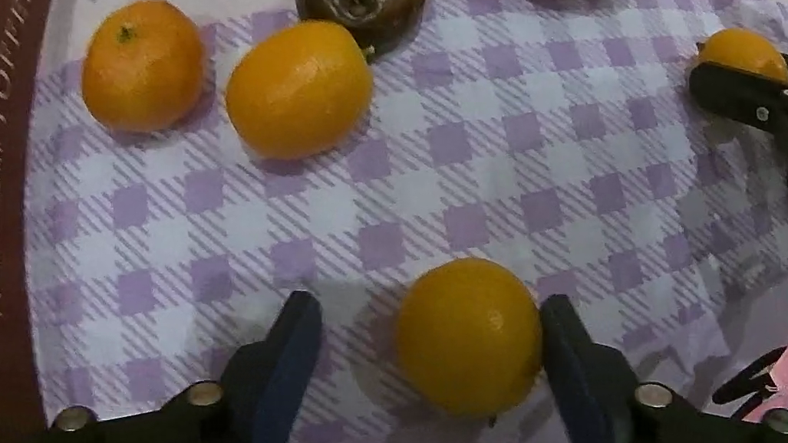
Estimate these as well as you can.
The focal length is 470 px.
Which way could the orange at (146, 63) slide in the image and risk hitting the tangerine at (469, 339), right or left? right
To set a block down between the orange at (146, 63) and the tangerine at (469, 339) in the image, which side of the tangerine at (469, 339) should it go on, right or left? left
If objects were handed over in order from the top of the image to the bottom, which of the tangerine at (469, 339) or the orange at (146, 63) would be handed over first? the orange
